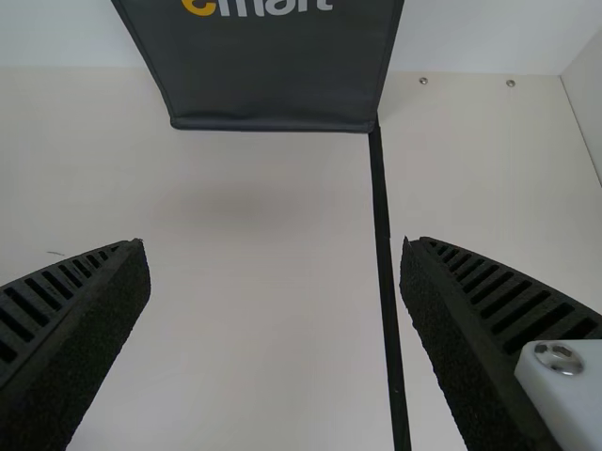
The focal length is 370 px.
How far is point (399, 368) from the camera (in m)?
0.40
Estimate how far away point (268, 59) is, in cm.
42.6
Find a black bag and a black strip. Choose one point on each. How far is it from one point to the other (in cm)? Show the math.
Black bag: at (237, 65), depth ≈ 43.3 cm
Black strip: at (396, 375), depth ≈ 40.1 cm
Difference across the image ≈ 39.5 cm
Depth difference = 43.3 - 40.1 = 3.2 cm
Straight-line distance = √(difference across the image² + depth difference²) = √(39.5² + 3.2²) = 39.6 cm
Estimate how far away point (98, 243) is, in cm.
46.1
